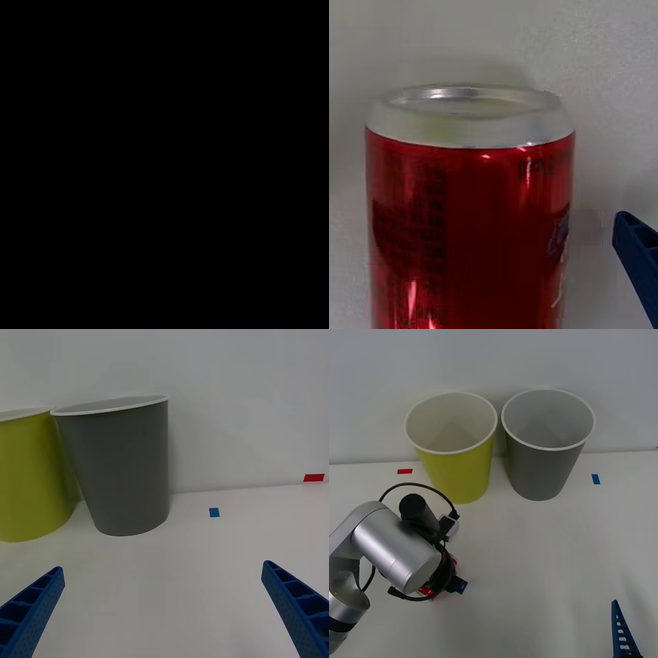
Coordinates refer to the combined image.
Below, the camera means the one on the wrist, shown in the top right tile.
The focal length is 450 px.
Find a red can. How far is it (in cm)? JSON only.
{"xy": [470, 272], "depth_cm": 9.7}
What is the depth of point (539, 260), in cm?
10.0
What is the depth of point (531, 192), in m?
0.096
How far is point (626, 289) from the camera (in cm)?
14.6
